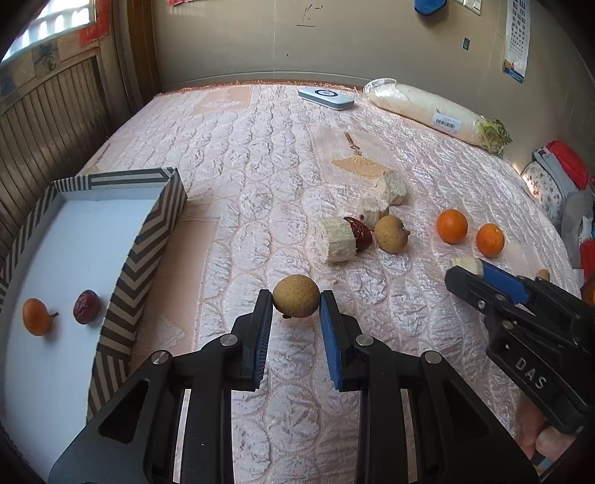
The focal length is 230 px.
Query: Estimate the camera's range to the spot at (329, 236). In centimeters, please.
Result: 14.2 centimeters.
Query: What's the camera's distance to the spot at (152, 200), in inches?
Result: 7.4 inches.
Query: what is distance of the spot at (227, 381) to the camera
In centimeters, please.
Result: 6.3 centimeters.
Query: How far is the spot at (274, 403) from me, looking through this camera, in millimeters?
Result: 105 millimeters.
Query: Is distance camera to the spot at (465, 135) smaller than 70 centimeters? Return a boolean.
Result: True
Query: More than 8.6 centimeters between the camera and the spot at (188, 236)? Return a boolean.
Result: True
